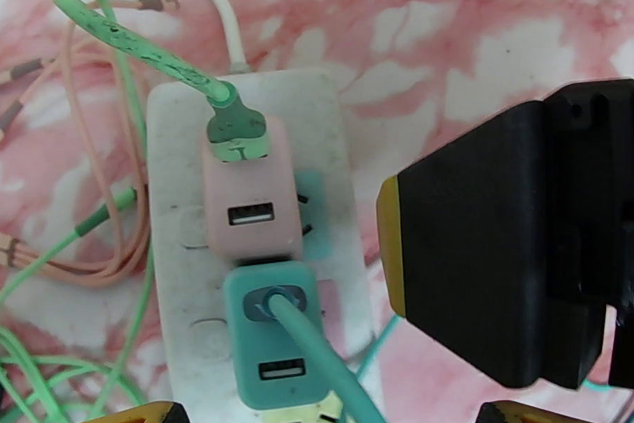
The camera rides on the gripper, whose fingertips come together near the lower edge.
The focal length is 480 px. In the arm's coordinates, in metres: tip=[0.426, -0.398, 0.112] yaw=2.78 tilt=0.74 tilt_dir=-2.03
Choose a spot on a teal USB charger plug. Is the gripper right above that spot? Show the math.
Teal USB charger plug: at (273, 375)
Spot straight below the gripper: (296, 394)
Gap right in the picture ≈ -0.006 m
Gap up in the picture ≈ 0.005 m
Picture right, in the arm's axes = (cos(yaw), sin(yaw)) = (cos(2.78), sin(2.78)) = (-0.935, 0.354)
Picture up, in the arm's axes = (-sin(yaw), cos(yaw)) = (-0.354, -0.935)
Move = gap right × picture right + gap up × picture up = -0.006 × (-0.935, 0.354) + 0.005 × (-0.354, -0.935) = (0.004, -0.007) m
Target = tip + move = (0.426, -0.398) + (0.004, -0.007) = (0.430, -0.405) m
Length of the move = √(0.004² + (-0.007)²) = 0.008 m
Lined up (within 0.02 m)? 0.008 < 0.02, so yes
